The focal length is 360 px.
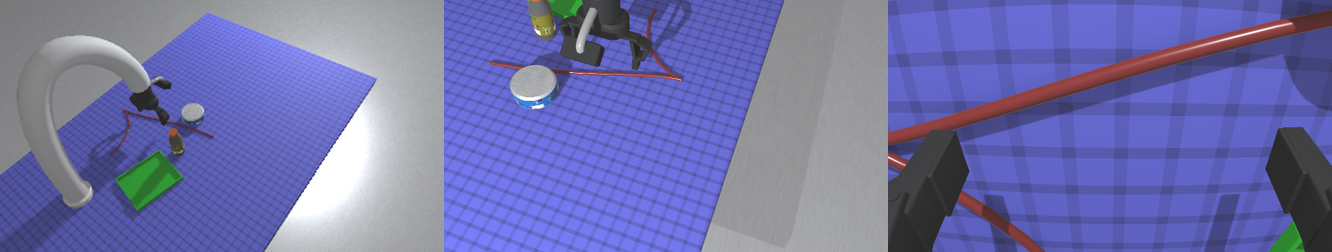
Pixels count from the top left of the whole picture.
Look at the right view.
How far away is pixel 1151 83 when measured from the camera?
14.0cm

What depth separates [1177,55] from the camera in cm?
12.6

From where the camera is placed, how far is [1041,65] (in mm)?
136

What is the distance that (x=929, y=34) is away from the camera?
0.13 metres

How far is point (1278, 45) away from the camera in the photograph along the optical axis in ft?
0.42

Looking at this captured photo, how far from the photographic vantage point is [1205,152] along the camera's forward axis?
160 millimetres
